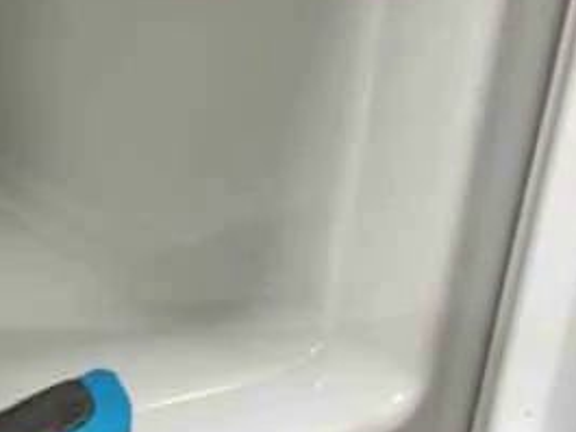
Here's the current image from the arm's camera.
> Range to pixel (120, 324)?
(A) 28.7 cm
(B) 14.6 cm
A
> Let me know the depth of pixel (372, 66).
(A) 13.4 cm
(B) 24.1 cm
B
> Give the depth of pixel (159, 231) relative to the camera.
(A) 7.1 cm
(B) 3.3 cm
(C) 31.5 cm
(D) 14.9 cm
C
> Depth comparison between pixel (485, 346) and pixel (44, 122): which is farther?
(A) pixel (485, 346)
(B) pixel (44, 122)
B
> What's the camera depth reading for pixel (396, 296)?
(A) 24.2 cm
(B) 46.3 cm
(C) 169.8 cm
(D) 88.6 cm
A
> What distance is pixel (542, 70) from the camera at?
(A) 84.7 cm
(B) 22.1 cm
(C) 43.2 cm
B
